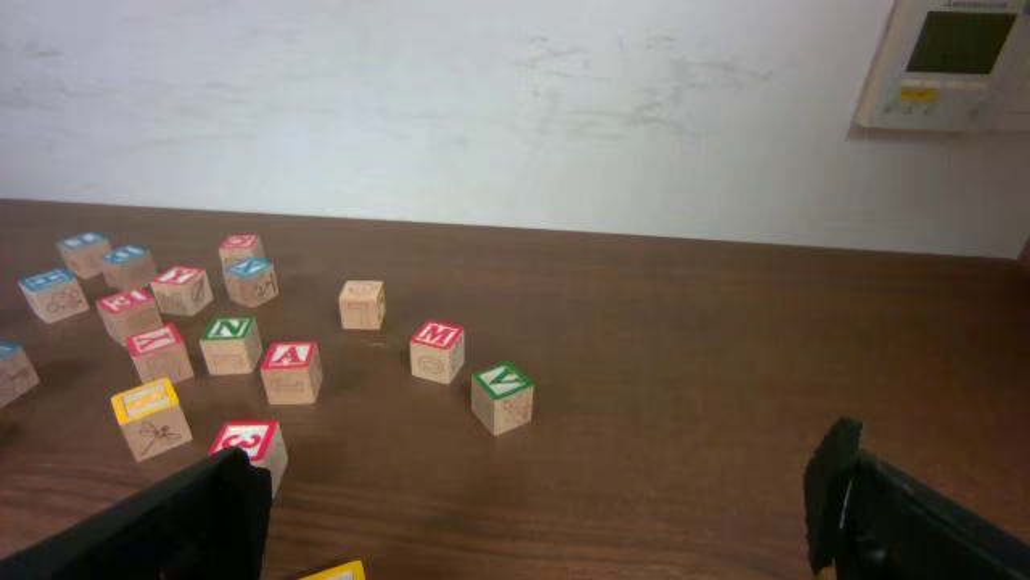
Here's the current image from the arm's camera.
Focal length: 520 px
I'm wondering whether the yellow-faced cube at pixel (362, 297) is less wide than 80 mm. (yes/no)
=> Yes.
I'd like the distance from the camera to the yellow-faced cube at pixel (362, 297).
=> 421 mm.
